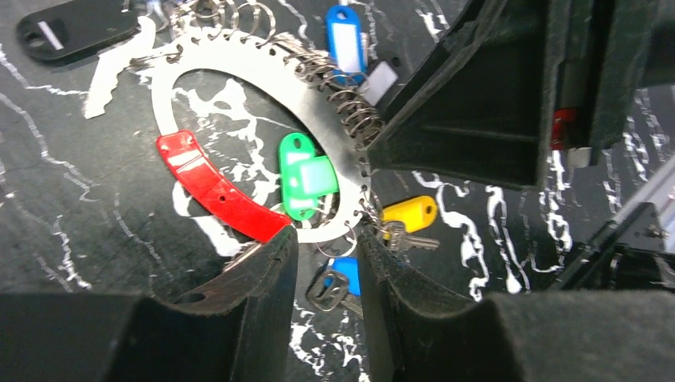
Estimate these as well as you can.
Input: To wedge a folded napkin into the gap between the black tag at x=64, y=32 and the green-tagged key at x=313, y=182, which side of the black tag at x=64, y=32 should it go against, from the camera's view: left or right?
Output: right
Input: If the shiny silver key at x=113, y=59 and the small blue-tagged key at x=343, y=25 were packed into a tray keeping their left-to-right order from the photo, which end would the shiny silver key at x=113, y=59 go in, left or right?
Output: left
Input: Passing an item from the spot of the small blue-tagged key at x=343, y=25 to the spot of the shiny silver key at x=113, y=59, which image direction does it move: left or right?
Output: left
